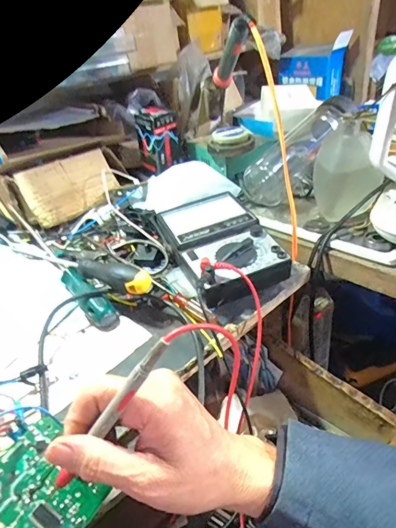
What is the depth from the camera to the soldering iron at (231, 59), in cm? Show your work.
Opposite edges: (244, 13), (210, 116)
Actual span across the line of sight ≈ 14.3 cm
Span in the image = sqrt((244 - 210)^2 + (116 - 13)^2) = 108 px
Focal length ≈ 380 px
Distance from the camera = focal length * actual span / span in the image = 380 * 14.3 / 108 = 50.3 cm
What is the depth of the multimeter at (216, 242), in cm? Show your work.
Opposite edges: (197, 200), (248, 294)
Actual span across the line of sight ≈ 13.1 cm
Span in the image = sqrt((248 - 197)^2 + (294 - 200)^2) = 107 px
Distance from the camera = focal length * actual span / span in the image = 380 * 13.1 / 107 = 46.5 cm
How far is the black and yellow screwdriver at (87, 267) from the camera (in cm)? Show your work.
Opposite edges: (13, 243), (151, 289)
Actual span across the line of sight ≈ 17.1 cm
Span in the image = sqrt((151 - 13)^2 + (289 - 243)^2) = 145 px
Distance from the camera = focal length * actual span / span in the image = 380 * 17.1 / 145 = 44.8 cm
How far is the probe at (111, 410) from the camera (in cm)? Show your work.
Opposite edges: (164, 340), (57, 488)
Actual span across the line of sight ≈ 11.1 cm
Span in the image = sqrt((164 - 57)^2 + (488 - 340)^2) = 183 px
Distance from the camera = focal length * actual span / span in the image = 380 * 11.1 / 183 = 23.0 cm
